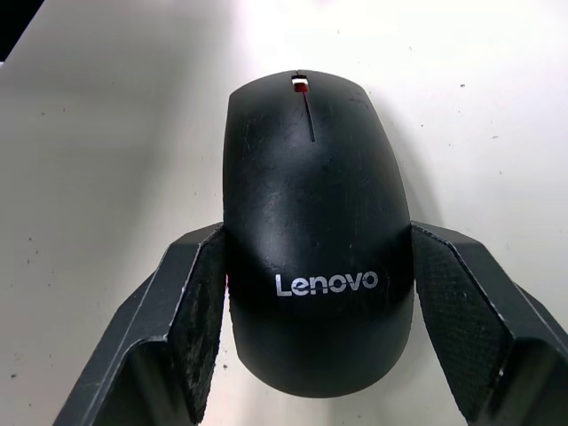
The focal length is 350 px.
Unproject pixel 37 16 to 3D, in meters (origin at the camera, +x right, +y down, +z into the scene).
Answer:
(-0.142, -0.112, 0.198)

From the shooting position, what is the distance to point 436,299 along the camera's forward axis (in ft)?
0.256

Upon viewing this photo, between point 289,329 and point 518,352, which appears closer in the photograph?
point 518,352

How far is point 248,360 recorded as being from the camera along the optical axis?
9.2cm

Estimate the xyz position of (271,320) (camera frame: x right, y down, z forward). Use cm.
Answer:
(-0.3, 2.6, 8.3)

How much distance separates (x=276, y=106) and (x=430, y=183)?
0.081 metres

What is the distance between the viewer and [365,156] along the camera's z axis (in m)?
0.103

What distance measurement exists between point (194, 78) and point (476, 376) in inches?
6.84

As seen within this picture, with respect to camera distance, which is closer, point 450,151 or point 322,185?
point 322,185

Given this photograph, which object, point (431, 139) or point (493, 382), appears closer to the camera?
point (493, 382)

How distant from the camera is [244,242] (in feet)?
0.292

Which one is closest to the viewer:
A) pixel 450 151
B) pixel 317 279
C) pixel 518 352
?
pixel 518 352

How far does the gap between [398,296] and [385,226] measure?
1.8 cm

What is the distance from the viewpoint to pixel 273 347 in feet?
0.277

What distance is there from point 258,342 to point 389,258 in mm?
39

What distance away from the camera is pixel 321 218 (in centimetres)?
8.7

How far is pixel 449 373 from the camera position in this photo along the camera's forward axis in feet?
0.239

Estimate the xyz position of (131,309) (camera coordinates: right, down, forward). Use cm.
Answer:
(-2.6, 1.7, 5.9)

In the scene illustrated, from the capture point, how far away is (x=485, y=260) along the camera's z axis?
0.068 m

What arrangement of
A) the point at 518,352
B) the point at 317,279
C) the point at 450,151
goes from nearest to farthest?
1. the point at 518,352
2. the point at 317,279
3. the point at 450,151

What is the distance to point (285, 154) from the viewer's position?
98 mm

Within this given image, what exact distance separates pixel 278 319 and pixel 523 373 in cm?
4.9
